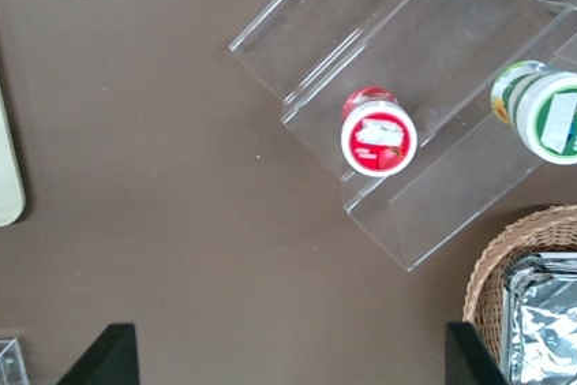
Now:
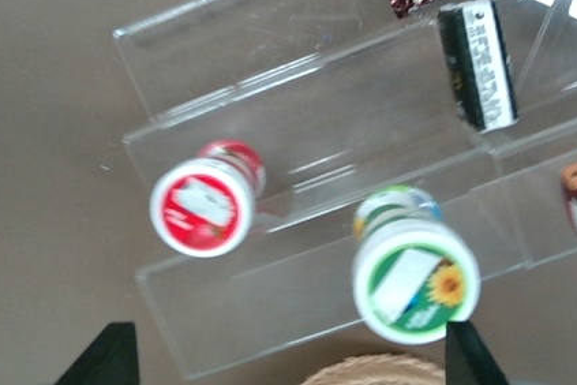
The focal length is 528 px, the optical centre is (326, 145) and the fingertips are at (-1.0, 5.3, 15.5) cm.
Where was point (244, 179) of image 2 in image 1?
[398, 106]
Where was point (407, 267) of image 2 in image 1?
[559, 108]
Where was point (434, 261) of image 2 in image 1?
out of view
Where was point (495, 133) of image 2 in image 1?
out of view
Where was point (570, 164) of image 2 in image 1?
out of view
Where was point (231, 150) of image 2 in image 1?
[370, 94]
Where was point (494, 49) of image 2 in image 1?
out of view
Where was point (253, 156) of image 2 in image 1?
[386, 92]
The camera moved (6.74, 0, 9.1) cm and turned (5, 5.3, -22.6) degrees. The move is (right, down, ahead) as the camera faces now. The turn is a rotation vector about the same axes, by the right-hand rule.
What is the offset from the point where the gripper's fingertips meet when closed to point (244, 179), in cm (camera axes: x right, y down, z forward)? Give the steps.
Same point in image 1: (398, 106)
Lens distortion: small
Corrected for the turn = (398, 106) rotated by (-5, -5.3, 22.6) degrees = (350, 172)
Shift in x = 350 − 244 = 106 px
Pixels from centre = 350 − 326 = 24 px
Depth = (focal length × move right − pixels from centre × move ahead) ÷ shift = (528 × 6.74 − 24 × 9.1) ÷ 106 = (3558.72 − 218.4) ÷ 106 = 3340.32 ÷ 106 = 31.5 cm
Right of the camera = (x − centre x) × depth ÷ focal length = (244 − 326) × 31.5 ÷ 528 = -4.9 cm
Down from the camera = (y − centre y) × depth ÷ focal length = (179 − 145) × 31.5 ÷ 528 = 2.0 cm
From the fingertips = (right, down, depth) − fingertips = (-4.9, 2.0, 31.5) − (-1.0, 5.3, 15.5) = (-3.9, -3.3, 16.0) cm
Between the fingers? no
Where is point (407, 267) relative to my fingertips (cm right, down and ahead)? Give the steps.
Same point in image 1: (559, 108)
Lens distortion: small
Corrected for the turn = (559, 108) rotated by (-5, -5.3, 22.6) degrees = (493, 234)
Shift in x = 493 − 407 = 86 px
Pixels from centre = 493 − 326 = 167 px
Depth = (focal length × move right − pixels from centre × move ahead) ÷ shift = (528 × 6.74 − 167 × 9.1) ÷ 86 = (3558.72 − 1519.7) ÷ 86 = 2039.02 ÷ 86 = 23.7 cm
Right of the camera = (x − centre x) × depth ÷ focal length = (407 − 326) × 23.7 ÷ 528 = 3.6 cm
Down from the camera = (y − centre y) × depth ÷ focal length = (267 − 145) × 23.7 ÷ 528 = 5.5 cm
From the fingertips = (right, down, depth) − fingertips = (3.6, 5.5, 23.7) − (-1.0, 5.3, 15.5) = (4.6, 0.2, 8.2) cm
Between the fingers? no
